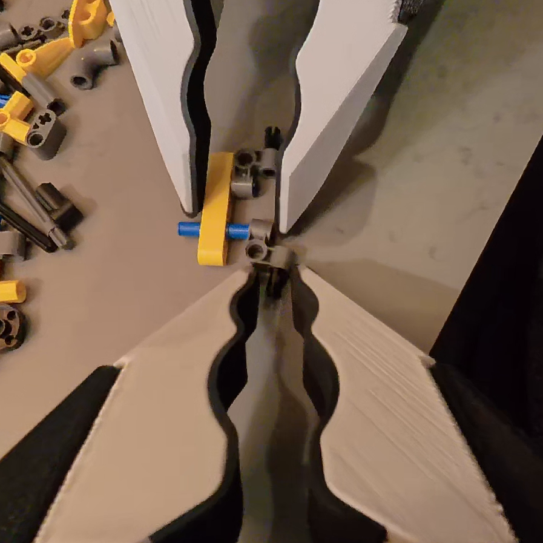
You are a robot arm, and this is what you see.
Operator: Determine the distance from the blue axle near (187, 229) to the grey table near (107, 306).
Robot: The vector from the blue axle near (187, 229) to the grey table near (107, 306) has a length of 1.4 inches.
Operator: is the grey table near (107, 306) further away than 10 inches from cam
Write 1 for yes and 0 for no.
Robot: 0
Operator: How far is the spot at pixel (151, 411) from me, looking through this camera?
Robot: The camera's distance to the spot at pixel (151, 411) comes out to 3.3 inches.
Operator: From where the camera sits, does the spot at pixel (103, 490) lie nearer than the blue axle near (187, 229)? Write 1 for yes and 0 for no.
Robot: 1
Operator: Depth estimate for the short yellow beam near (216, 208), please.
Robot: The short yellow beam near (216, 208) sits 6.3 inches from the camera.
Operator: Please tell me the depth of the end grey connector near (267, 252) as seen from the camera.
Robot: The end grey connector near (267, 252) has a depth from the camera of 6.2 inches.
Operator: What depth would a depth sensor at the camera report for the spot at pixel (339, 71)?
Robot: The spot at pixel (339, 71) sits 4.9 inches from the camera.
